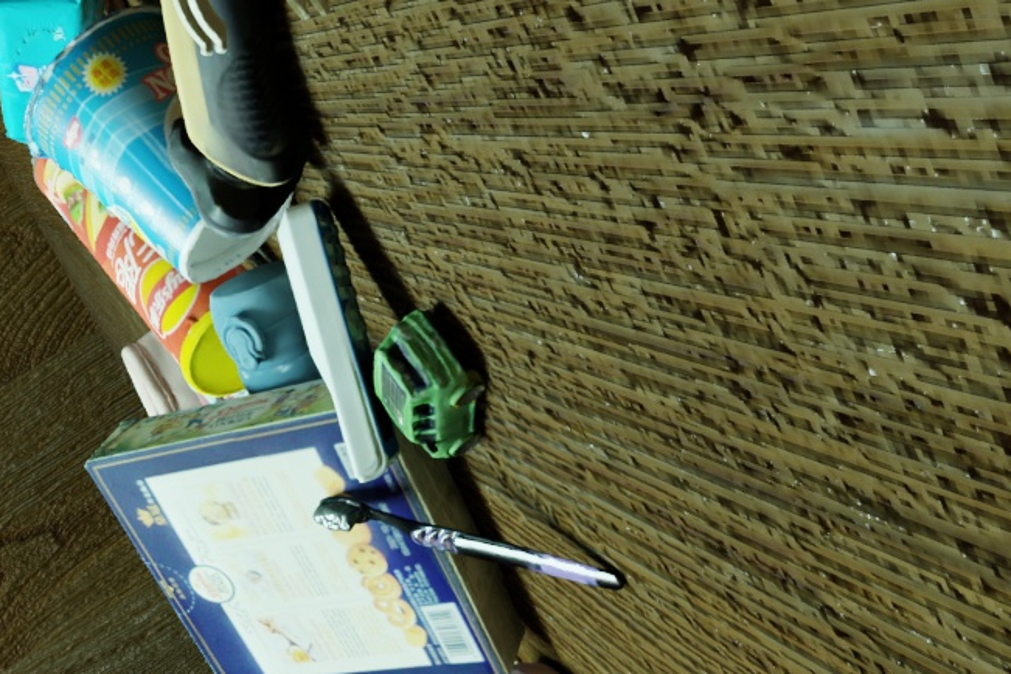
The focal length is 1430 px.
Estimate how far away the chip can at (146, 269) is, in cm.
88.7
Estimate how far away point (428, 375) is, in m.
0.592
